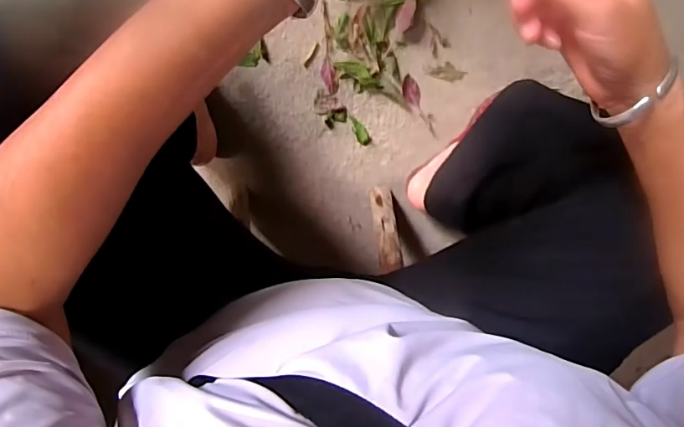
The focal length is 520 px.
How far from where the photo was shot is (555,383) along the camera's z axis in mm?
219

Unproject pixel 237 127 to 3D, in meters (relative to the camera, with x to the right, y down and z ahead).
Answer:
(-0.140, -0.108, 0.663)

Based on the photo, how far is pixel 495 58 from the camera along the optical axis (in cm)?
67.5

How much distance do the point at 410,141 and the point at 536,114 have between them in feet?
0.71

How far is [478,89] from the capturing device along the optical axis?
2.251 ft

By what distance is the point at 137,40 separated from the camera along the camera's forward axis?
18.8 centimetres

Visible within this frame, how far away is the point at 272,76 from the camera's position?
638mm

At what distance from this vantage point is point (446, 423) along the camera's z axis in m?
0.21

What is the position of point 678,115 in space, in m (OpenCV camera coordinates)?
(0.185, -0.050, 0.236)

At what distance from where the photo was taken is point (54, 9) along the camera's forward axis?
607mm

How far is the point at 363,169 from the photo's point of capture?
2.337 feet

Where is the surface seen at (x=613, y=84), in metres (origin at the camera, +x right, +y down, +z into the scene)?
(0.145, -0.068, 0.243)

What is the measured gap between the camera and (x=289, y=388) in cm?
22.4
